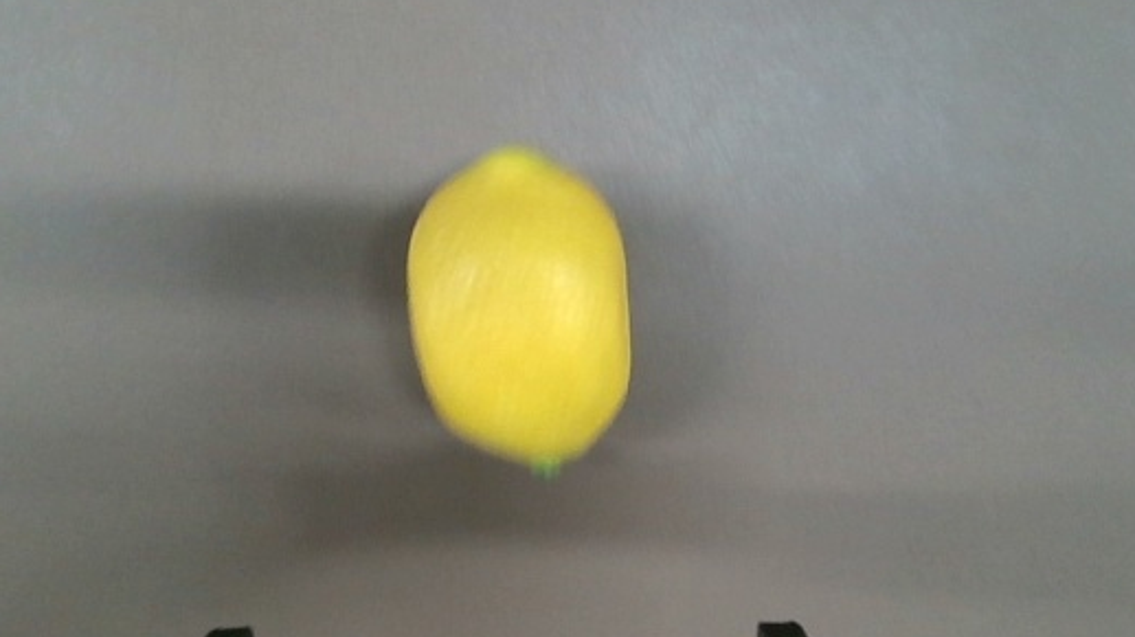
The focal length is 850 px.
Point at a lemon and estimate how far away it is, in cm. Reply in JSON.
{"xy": [519, 308], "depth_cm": 20.3}
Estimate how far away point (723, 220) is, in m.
0.25
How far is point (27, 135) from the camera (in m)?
0.25
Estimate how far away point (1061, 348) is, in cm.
25.9
